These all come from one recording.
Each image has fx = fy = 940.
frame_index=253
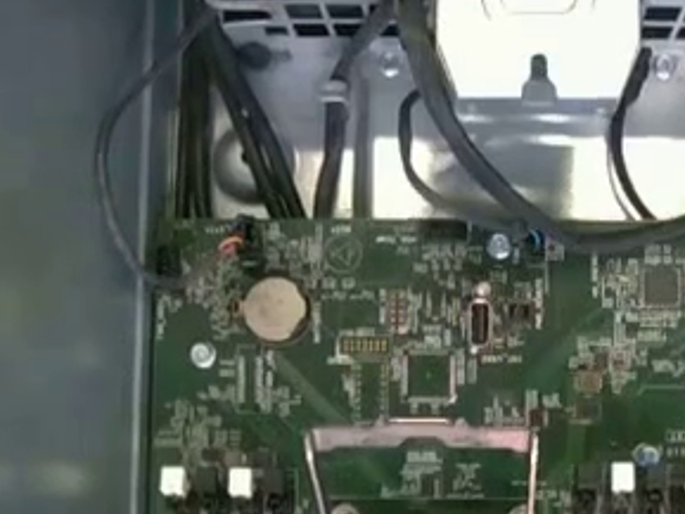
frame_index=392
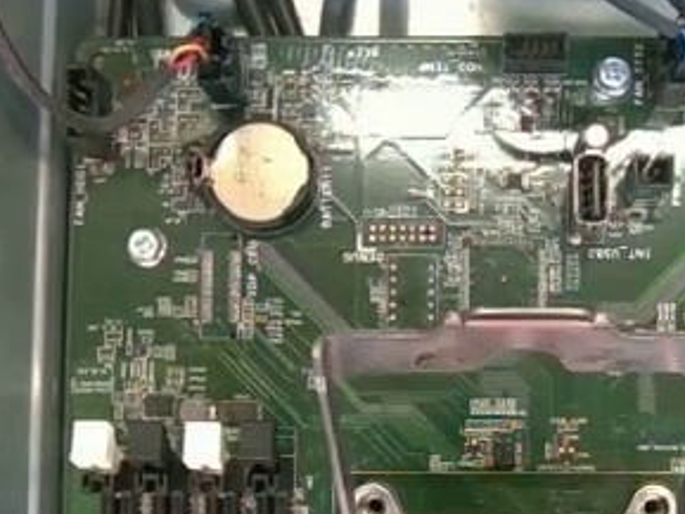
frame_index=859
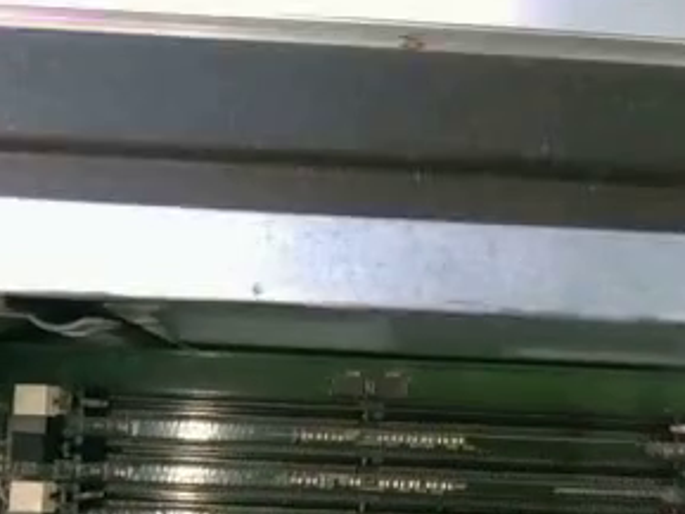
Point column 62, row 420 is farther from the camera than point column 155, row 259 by 5.5 inches.
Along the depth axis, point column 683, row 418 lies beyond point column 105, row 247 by 5.1 inches.
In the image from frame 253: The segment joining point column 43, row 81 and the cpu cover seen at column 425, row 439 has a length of 5.7 inches.
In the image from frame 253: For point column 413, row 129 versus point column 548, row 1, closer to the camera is point column 548, row 1.
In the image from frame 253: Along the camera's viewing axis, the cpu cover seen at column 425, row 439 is 11.4 inches out.
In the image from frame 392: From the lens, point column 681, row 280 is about 7.2 inches away.
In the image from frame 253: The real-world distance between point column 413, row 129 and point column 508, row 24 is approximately 4.0 inches.
